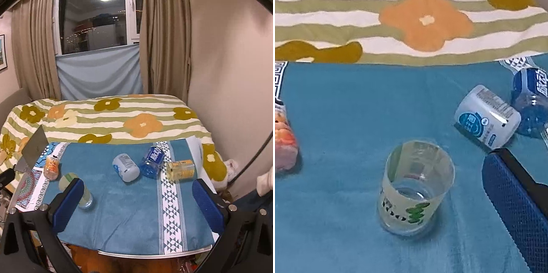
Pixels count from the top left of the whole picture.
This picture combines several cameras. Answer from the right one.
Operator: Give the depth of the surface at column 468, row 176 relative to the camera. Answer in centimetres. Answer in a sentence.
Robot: The surface at column 468, row 176 is at a depth of 41.9 centimeters.
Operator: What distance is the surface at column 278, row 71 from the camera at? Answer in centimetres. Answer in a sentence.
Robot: In camera coordinates, the surface at column 278, row 71 has a depth of 47.9 centimeters.
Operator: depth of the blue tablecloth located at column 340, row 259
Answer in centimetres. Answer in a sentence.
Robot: The distance from the camera to the blue tablecloth located at column 340, row 259 is 33.1 centimeters.
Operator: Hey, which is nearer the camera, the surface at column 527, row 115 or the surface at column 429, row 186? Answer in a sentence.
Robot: Measured from the camera, the closer of the surface at column 527, row 115 and the surface at column 429, row 186 is the surface at column 429, row 186.
